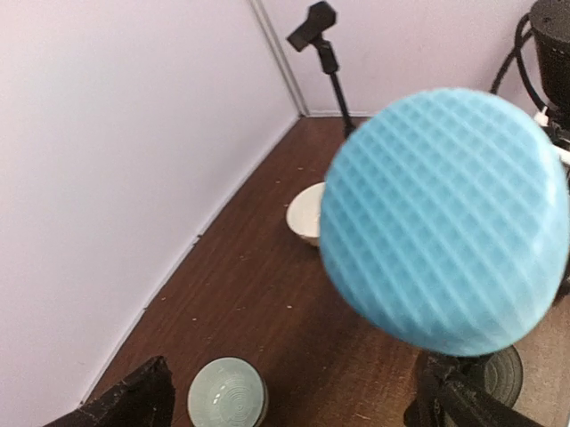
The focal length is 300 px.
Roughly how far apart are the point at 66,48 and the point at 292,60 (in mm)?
585

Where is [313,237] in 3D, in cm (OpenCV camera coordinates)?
(2.9, 2.2, 43.5)

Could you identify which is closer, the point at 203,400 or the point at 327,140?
the point at 203,400

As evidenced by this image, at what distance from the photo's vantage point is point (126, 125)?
49.5 centimetres

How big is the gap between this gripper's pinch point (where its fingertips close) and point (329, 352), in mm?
304

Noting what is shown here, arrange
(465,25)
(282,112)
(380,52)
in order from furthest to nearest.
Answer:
(282,112) > (380,52) > (465,25)

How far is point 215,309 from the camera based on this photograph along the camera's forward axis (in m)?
0.489

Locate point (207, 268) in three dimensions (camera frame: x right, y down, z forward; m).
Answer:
(-0.165, 0.089, 0.562)

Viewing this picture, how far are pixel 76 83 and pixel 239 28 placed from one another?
43.1 cm

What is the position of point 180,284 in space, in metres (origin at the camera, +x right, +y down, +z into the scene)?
(-0.225, 0.123, 0.563)

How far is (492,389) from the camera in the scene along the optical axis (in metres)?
0.254

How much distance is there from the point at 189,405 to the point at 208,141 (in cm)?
53.6

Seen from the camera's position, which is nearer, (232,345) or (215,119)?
(232,345)

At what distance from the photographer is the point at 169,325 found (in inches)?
19.75

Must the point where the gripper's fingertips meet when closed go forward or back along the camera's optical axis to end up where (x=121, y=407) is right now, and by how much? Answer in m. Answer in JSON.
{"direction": "back", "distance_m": 0.033}

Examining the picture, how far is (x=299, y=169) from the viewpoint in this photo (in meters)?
0.665

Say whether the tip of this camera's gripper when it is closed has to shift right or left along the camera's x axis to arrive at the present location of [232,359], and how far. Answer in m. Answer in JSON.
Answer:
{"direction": "left", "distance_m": 0.078}

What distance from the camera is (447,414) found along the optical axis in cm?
6.8

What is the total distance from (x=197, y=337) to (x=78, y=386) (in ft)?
1.068

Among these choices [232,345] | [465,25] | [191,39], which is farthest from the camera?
[191,39]

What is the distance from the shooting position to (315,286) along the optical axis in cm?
44.8

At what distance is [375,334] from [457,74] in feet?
1.908

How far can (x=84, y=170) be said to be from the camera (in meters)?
0.444

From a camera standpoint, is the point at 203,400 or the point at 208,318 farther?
the point at 208,318

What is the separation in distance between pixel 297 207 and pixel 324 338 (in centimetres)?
21.5

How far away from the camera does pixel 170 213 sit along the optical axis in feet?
1.980

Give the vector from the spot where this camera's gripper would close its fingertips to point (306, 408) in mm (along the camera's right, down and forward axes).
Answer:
(16, 180, 233)
